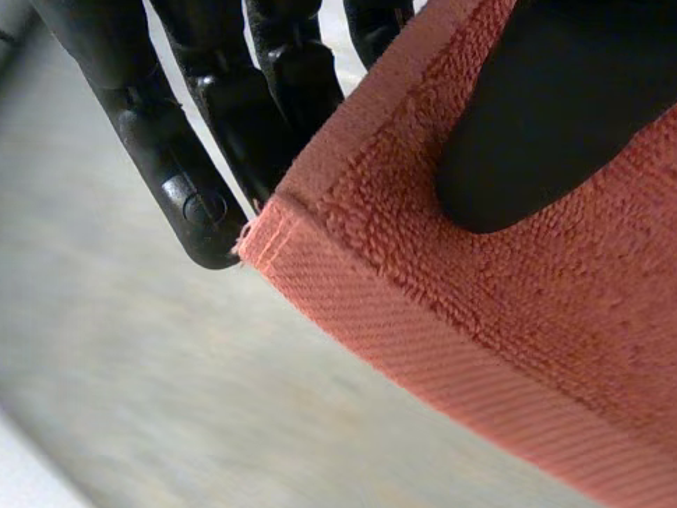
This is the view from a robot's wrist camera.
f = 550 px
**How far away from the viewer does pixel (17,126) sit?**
Estimated at 1.177 m.

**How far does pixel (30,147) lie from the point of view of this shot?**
About 1.120 m from the camera.

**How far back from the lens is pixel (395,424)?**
Roughly 0.575 m from the viewpoint.

